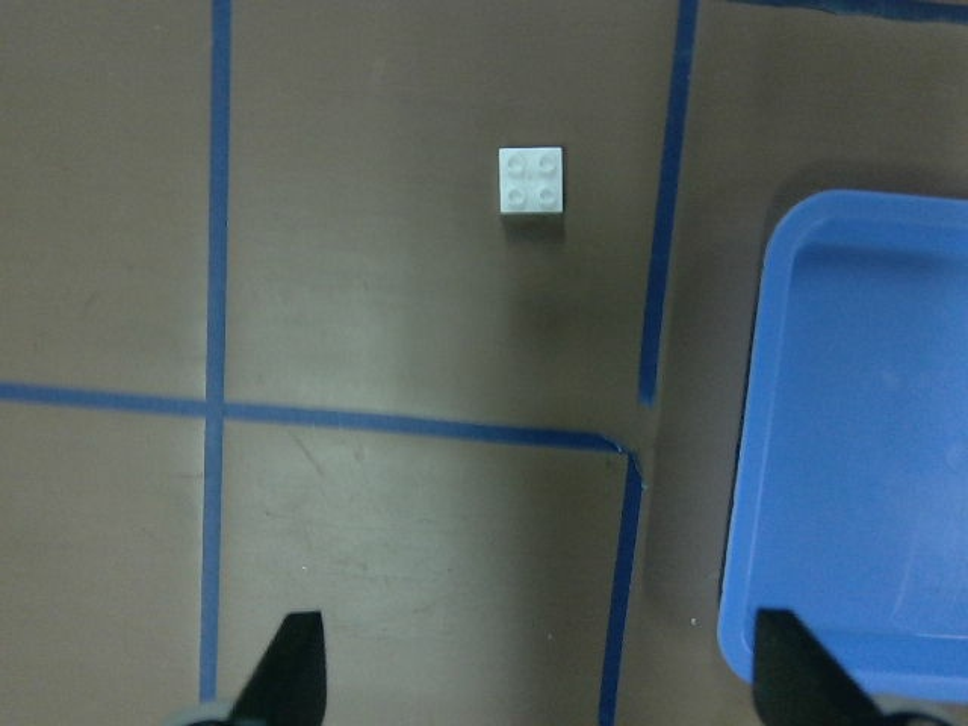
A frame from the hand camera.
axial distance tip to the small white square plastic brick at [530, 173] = 22.7 centimeters
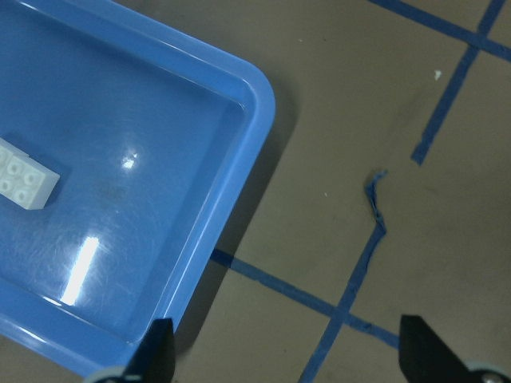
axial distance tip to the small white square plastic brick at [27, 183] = 13.6 centimeters
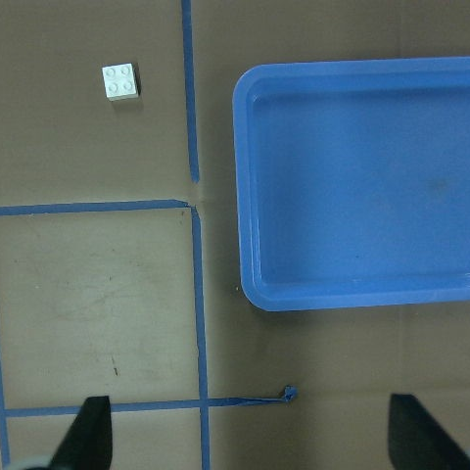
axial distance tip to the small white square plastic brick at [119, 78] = 35.5 centimeters
